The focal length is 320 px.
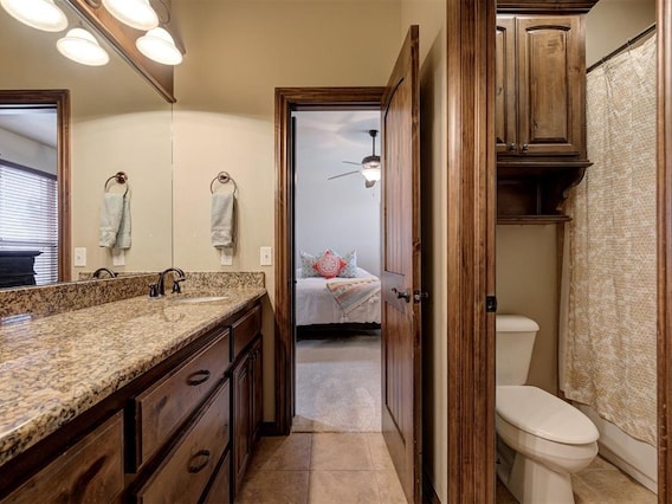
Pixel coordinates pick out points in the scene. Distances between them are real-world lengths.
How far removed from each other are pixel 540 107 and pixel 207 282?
7.28 ft

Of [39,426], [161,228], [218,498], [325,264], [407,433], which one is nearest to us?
[39,426]

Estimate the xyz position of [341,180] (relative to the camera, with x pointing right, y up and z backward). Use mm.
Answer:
(89, 1354, -6048)

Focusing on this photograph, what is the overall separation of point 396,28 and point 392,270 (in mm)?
1589

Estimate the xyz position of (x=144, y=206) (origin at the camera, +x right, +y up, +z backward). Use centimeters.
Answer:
(-115, 27, -187)

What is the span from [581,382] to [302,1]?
115 inches

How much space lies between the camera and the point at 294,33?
6.79 ft

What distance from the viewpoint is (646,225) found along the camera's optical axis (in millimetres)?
1636

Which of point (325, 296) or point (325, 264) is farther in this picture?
point (325, 264)

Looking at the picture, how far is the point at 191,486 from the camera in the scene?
0.93 meters

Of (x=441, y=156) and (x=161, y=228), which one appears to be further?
(x=161, y=228)

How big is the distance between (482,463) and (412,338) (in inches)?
19.3

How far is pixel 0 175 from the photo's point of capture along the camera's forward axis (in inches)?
38.0

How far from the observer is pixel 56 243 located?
1.24m

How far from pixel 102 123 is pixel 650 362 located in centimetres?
292

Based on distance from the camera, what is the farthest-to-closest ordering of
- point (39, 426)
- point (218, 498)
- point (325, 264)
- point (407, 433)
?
point (325, 264), point (407, 433), point (218, 498), point (39, 426)

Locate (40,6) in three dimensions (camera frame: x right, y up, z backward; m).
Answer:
(-1.09, 0.90, -1.13)

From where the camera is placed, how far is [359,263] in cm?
625

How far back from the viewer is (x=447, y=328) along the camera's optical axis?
1.28 meters

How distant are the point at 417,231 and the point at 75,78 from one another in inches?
62.4

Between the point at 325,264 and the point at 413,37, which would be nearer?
the point at 413,37

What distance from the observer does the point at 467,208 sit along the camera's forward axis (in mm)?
1207

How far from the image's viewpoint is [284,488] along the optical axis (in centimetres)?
157
